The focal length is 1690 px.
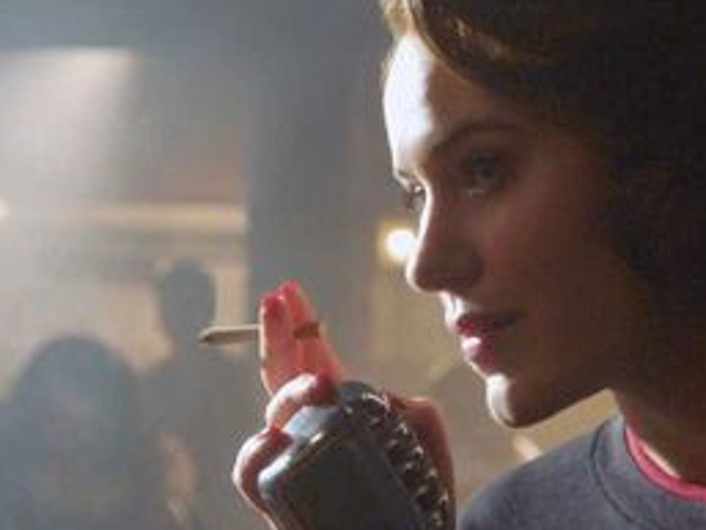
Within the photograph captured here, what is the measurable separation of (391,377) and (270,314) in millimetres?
1278

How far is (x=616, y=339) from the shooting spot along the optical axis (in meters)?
0.87

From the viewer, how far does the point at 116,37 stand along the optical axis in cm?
228

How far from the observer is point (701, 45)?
866 mm

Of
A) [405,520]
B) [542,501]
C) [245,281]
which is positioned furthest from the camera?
[245,281]

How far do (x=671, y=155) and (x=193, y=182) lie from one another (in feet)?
4.63

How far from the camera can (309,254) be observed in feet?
7.23

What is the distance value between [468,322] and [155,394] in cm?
136

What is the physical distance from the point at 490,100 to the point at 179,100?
1.45 m

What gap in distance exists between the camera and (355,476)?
811 millimetres

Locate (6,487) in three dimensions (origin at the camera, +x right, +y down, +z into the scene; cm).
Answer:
(-42, 28, 216)

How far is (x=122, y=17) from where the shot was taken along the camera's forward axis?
228cm

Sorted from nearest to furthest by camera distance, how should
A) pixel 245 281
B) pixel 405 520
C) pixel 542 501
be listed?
pixel 405 520 < pixel 542 501 < pixel 245 281

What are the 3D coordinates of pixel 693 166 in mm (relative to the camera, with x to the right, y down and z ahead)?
(177, -52, 867)

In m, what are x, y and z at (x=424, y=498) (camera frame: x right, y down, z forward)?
(0.04, 0.12, 0.83)

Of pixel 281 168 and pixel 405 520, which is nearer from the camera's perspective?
pixel 405 520

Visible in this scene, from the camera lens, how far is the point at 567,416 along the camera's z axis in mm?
1982

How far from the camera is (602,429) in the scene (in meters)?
0.98

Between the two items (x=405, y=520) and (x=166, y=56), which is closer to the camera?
(x=405, y=520)

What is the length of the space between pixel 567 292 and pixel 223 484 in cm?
141

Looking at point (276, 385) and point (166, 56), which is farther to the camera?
point (166, 56)

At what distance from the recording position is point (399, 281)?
87.4 inches

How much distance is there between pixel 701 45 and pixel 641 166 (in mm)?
70
